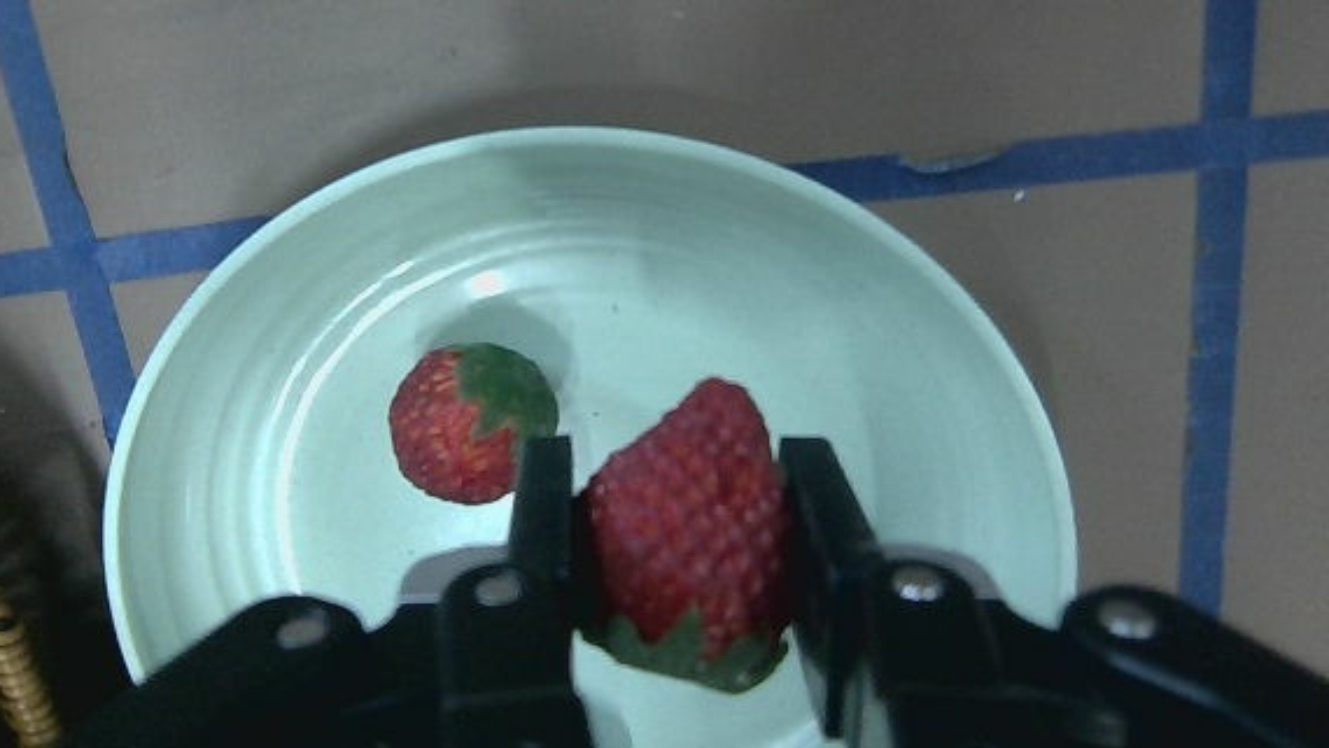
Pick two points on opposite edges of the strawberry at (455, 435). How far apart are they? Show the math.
Actual size ≈ 3.1 cm
Opposite edges: (418, 486), (517, 354)
Size in pixels = sqrt((517 - 418)^2 + (486 - 354)^2) = 165 px
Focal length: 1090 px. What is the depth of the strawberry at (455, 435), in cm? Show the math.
Depth = focal length * actual size / size in pixels = 1090 * 3.1 / 165 = 20.5 cm
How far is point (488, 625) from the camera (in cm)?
10.4
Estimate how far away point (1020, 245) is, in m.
0.221
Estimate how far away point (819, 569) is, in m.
0.123
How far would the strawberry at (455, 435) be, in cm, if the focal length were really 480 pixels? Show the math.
Depth = focal length * actual size / size in pixels = 480 * 3.1 / 165 = 9.0 cm
